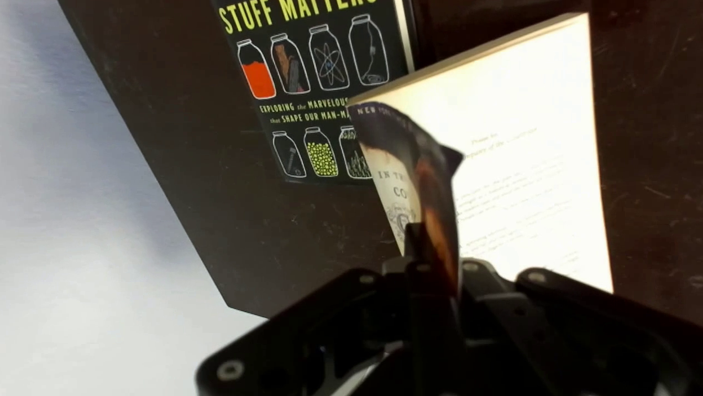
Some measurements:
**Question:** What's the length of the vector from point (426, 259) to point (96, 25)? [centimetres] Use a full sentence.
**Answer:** The estimated distance from point (96, 25) to point (426, 259) is 44.1 centimetres.

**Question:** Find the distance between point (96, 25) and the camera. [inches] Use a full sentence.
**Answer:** The distance from the camera to point (96, 25) is 16.3 inches.

